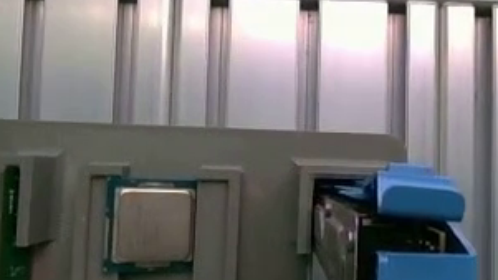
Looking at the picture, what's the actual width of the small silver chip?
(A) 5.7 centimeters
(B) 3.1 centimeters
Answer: (B)
